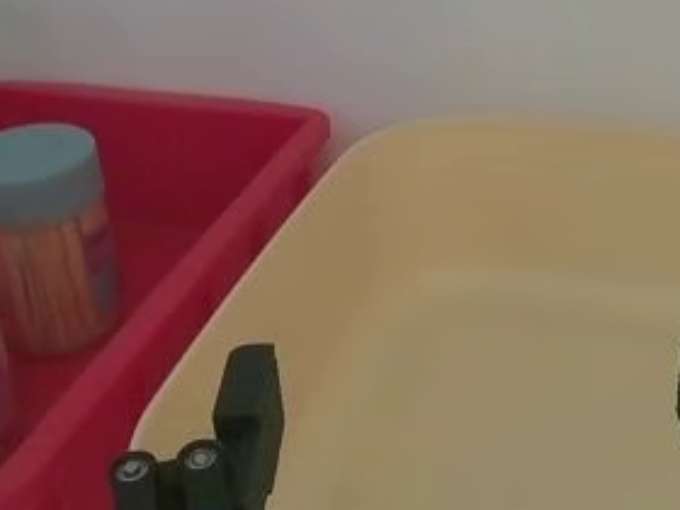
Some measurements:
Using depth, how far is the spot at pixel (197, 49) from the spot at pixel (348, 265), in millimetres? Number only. 139
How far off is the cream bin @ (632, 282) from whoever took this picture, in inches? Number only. 15.1
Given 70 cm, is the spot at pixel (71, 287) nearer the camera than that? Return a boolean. True
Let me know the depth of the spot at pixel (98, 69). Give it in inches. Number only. 18.1
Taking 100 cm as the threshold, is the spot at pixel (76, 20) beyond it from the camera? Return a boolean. False
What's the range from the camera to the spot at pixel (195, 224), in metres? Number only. 0.458
